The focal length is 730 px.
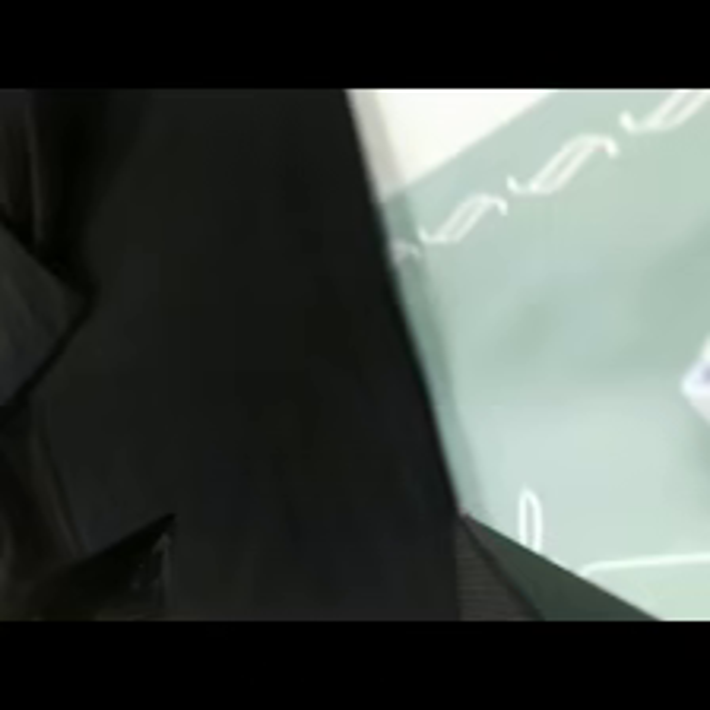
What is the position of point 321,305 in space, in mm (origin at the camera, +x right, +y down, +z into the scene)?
(5, -33, 273)

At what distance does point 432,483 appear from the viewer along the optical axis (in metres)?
0.262

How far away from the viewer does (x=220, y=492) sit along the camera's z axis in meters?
0.330

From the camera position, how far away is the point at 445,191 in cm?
22.8

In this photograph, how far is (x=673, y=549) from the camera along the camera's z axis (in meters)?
0.207

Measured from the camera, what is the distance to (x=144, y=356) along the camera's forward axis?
34.6 centimetres

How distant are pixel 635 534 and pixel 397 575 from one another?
0.309ft

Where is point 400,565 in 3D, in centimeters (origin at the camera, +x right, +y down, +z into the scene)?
(3.5, 6.5, 27.7)

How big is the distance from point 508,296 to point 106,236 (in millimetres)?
211

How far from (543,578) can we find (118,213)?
26.9cm

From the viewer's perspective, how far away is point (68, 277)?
1.228 ft

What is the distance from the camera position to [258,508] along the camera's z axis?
1.042 feet

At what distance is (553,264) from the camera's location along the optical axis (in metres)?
0.209

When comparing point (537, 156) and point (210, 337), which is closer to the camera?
point (537, 156)

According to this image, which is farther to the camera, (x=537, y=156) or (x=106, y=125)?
(x=106, y=125)

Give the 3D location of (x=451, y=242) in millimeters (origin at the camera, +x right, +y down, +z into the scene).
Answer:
(46, -49, 232)

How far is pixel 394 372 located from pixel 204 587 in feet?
0.507

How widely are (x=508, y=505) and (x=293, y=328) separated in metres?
0.106

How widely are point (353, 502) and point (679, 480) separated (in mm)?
121

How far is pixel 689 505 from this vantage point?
0.200 m

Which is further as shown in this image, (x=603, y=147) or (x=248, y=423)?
(x=248, y=423)
